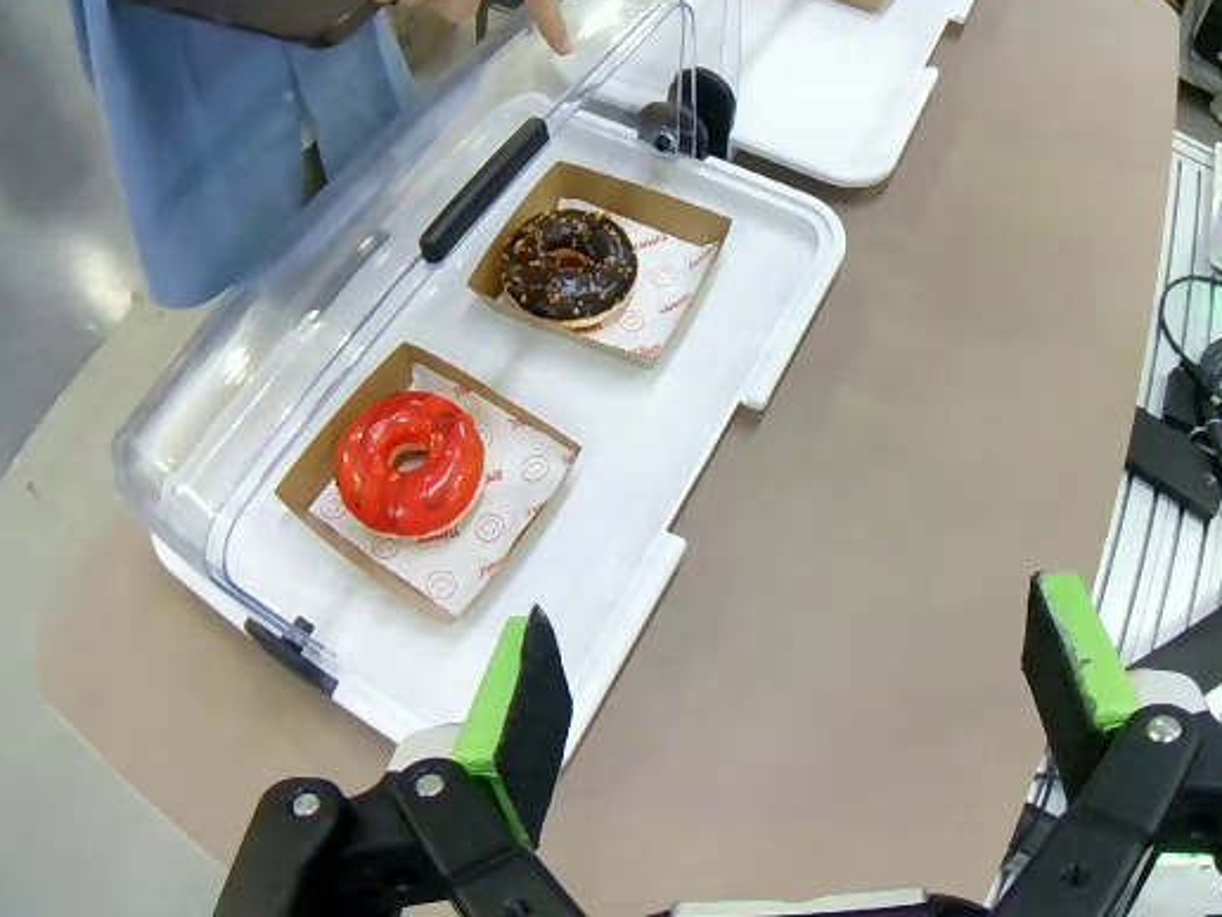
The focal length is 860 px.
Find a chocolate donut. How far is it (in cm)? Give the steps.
Pixel: (567, 264)
Edge pixels: (504, 254), (632, 280)
Apparent span = √((632 − 504)² + (280 − 254)²) = 131 px
Real span ≈ 8.8 cm
Depth = focal length × real span / apparent span = 860 × 8.8 / 131 = 57.8 cm
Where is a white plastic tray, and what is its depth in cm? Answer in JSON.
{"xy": [600, 560], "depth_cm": 48.8}
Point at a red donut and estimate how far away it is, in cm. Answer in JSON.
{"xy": [410, 465], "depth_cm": 49.9}
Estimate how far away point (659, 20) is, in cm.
49.2
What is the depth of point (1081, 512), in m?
0.53
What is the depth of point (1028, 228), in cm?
66.4
